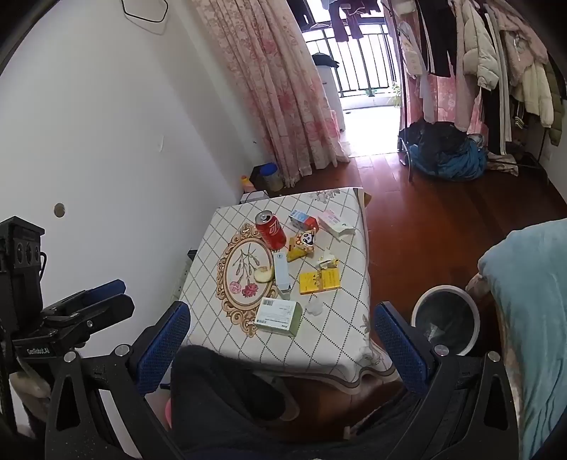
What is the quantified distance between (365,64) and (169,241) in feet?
9.319

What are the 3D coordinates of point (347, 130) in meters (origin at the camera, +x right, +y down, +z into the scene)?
(0.652, -1.102, 1.916)

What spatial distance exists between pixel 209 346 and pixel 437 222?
1187 mm

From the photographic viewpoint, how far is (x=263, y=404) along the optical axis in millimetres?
487

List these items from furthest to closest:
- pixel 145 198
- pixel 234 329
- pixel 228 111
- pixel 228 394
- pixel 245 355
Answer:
pixel 228 111, pixel 145 198, pixel 234 329, pixel 245 355, pixel 228 394

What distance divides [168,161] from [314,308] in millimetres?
883

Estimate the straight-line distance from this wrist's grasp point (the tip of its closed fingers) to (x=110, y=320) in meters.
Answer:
0.118

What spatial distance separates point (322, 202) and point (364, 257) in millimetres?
254

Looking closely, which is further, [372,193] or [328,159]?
[328,159]

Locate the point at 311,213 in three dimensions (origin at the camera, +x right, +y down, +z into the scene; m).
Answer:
(0.093, -0.086, 0.684)

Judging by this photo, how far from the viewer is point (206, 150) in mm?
1150

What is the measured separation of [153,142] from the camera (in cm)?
77.2

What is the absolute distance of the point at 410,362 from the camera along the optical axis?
6.9 centimetres

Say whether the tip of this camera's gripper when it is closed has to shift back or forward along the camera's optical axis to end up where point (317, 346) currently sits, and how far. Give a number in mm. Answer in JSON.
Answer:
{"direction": "forward", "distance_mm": 293}

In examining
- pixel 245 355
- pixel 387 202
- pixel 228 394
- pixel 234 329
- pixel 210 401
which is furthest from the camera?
pixel 387 202

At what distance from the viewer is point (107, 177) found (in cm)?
56.5

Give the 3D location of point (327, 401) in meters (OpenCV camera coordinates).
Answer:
(0.171, 0.605, 0.644)

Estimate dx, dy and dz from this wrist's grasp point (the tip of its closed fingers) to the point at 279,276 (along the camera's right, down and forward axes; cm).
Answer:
(-0.6, 5.1, 39.9)

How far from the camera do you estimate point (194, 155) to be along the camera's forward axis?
3.426 ft

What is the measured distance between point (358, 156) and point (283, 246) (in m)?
1.285

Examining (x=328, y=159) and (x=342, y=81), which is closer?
(x=328, y=159)

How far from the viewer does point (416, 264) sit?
0.878 m

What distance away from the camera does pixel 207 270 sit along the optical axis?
67.4 cm

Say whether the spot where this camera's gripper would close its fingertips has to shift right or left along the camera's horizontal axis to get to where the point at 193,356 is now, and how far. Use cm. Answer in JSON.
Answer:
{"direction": "left", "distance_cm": 19.8}

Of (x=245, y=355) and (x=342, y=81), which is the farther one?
(x=342, y=81)

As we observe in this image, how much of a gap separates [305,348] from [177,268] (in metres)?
0.700

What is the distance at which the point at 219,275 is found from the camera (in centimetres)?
64.4
